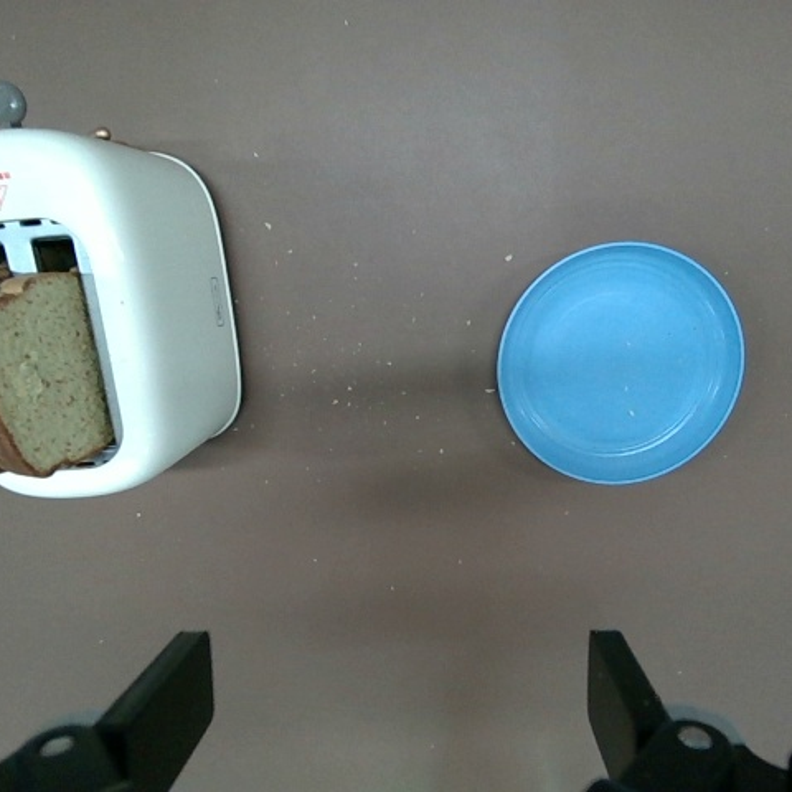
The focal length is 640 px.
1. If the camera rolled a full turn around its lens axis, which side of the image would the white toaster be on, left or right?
left
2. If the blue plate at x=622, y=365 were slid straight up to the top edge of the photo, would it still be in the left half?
no
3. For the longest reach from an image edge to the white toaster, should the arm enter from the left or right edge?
right
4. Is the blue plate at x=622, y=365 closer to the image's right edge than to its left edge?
yes
